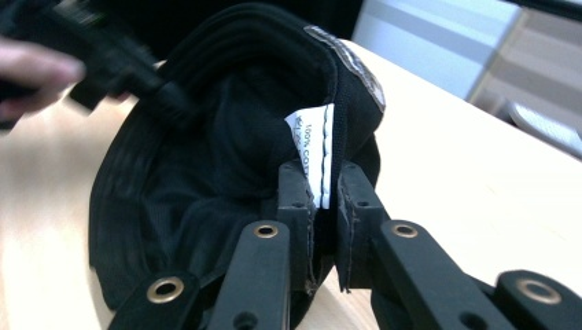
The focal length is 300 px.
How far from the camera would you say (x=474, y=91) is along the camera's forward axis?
4.070 ft

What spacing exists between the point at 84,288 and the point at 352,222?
0.19 meters

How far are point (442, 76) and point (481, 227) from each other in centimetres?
121.9

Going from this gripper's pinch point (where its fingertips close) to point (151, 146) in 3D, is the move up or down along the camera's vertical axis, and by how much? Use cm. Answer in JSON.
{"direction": "up", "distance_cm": 2.3}

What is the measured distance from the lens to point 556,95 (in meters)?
1.12

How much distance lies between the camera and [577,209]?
311 mm

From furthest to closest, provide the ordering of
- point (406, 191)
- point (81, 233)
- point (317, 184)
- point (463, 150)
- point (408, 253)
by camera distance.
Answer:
point (463, 150)
point (406, 191)
point (81, 233)
point (317, 184)
point (408, 253)

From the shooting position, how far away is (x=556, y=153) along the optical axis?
39.8cm

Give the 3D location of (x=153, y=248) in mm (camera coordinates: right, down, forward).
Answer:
(-88, 53, 192)

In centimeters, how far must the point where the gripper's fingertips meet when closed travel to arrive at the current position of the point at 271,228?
4.3

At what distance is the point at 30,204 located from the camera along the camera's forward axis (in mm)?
229

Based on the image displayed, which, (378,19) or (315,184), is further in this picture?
(378,19)

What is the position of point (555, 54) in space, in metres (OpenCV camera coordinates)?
(0.966, -0.405, 1.077)

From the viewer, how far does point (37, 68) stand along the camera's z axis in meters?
0.16

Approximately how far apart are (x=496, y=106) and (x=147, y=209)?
5.423 feet

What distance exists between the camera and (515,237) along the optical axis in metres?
0.27

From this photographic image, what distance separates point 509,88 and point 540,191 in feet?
3.72

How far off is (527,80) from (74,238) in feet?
4.90

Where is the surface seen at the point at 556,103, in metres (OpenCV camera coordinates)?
(1.025, -0.238, 1.136)

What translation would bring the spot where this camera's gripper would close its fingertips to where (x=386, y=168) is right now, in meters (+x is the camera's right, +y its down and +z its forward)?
(0.095, -0.005, 0.207)

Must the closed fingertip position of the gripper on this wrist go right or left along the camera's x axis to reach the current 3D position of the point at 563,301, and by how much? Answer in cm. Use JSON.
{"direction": "right", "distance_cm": 3.9}

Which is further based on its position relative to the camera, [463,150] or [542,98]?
[542,98]

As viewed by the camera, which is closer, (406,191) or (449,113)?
(406,191)

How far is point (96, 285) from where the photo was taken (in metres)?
0.19

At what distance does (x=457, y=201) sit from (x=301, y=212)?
0.896ft

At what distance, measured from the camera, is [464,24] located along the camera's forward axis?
1155mm

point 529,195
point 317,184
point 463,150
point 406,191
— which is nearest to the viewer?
point 317,184
